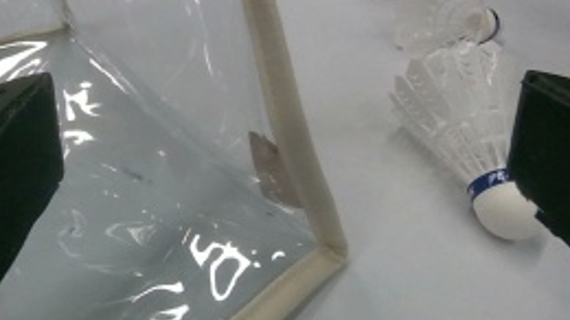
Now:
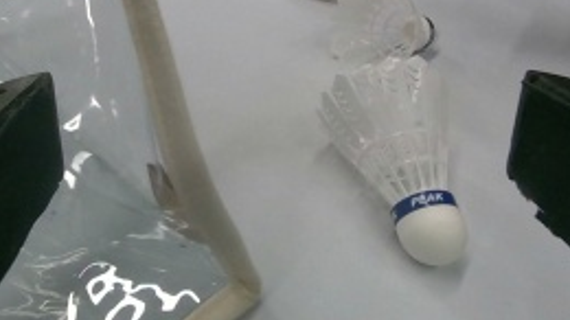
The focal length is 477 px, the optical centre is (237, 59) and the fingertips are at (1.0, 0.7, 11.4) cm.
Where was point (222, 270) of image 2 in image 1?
[312, 234]
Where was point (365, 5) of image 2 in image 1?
out of view
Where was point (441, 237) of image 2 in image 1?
[519, 213]
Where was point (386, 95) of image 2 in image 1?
[462, 77]
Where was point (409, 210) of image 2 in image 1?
[487, 186]
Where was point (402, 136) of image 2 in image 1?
[477, 117]
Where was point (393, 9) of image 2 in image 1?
[458, 2]
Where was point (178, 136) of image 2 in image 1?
[286, 104]
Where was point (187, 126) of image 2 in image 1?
[294, 94]
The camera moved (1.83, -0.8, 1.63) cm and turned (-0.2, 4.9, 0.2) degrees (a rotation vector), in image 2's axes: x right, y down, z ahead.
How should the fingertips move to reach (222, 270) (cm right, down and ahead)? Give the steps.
Match in image 1: (312, 234)
Lens distortion: small
With the camera's turn undone = (312, 234) rotated by (0.2, -4.9, -0.2) degrees = (271, 230)
Parallax in x = 271 - 222 = 49 px
Pixels from centre = 271 - 237 = 34 px
Depth = (focal length * move right - pixels from centre * move ahead) / parallax = (477 * 1.83 - 34 * 1.63) / 49 = (872.91 - 55.42) / 49 = 817.49 / 49 = 16.7 cm
Right of the camera = (x - centre x) * depth / focal length = (222 - 237) * 16.7 / 477 = -0.5 cm
Down from the camera = (y - centre y) * depth / focal length = (270 - 59) * 16.7 / 477 = 7.4 cm
Offset = (right, down, depth) - fingertips = (-0.5, 7.4, 16.7) - (1.0, 0.7, 11.4) = (-1.5, 6.7, 5.3) cm
Is that point where the fingertips would close? no
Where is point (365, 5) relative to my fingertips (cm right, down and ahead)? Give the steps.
Match in image 1: out of view, so can't triangulate
Depth ≈ 30.5 cm
Right of the camera = (x - centre x) * depth / focal length = (365 - 237) * 30.5 / 477 = 8.2 cm
Down from the camera = (y - centre y) * depth / focal length = (5 - 59) * 30.5 / 477 = -3.5 cm
Offset = (right, down, depth) - fingertips = (8.2, -3.5, 30.5) - (1.0, 0.7, 11.4) = (7.2, -4.2, 19.1) cm
Is that point where the fingertips would close? no
